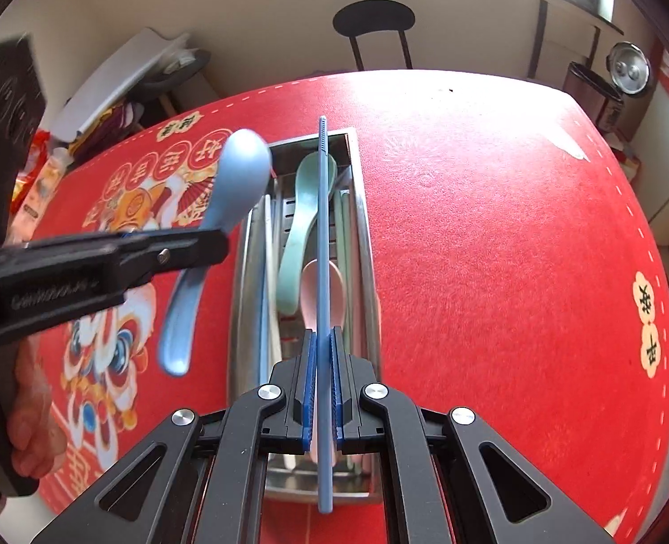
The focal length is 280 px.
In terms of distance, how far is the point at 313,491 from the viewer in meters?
0.125

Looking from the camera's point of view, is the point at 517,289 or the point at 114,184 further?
the point at 114,184

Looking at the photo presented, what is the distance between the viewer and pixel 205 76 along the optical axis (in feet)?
2.831

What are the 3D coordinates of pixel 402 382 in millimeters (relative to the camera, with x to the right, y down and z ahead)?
(48, 77, 178)

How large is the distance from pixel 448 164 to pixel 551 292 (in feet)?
0.514

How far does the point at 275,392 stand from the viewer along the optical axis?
0.077 meters

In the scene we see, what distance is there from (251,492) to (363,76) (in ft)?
1.477

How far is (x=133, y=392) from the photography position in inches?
8.01

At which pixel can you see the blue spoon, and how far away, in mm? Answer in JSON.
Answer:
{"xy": [237, 177], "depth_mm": 130}

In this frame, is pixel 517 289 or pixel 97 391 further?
pixel 97 391

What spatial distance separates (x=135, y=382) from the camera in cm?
20.8

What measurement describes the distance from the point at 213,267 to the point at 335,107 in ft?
0.807

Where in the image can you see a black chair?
[373, 26]

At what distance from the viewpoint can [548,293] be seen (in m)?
0.180

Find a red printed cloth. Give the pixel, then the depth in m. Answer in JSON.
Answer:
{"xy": [505, 244], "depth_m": 0.203}

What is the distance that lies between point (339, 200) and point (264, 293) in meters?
0.102

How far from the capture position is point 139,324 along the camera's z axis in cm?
23.3

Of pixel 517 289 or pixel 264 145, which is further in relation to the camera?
pixel 517 289

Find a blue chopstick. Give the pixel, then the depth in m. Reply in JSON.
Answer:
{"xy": [323, 227], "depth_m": 0.141}

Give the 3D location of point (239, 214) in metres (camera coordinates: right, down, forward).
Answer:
(-0.050, -0.031, 0.138)

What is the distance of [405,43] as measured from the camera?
60.2 cm

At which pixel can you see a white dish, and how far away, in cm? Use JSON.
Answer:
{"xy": [117, 93], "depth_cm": 51.4}

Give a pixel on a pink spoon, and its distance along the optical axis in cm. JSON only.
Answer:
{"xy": [338, 289], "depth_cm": 19.1}
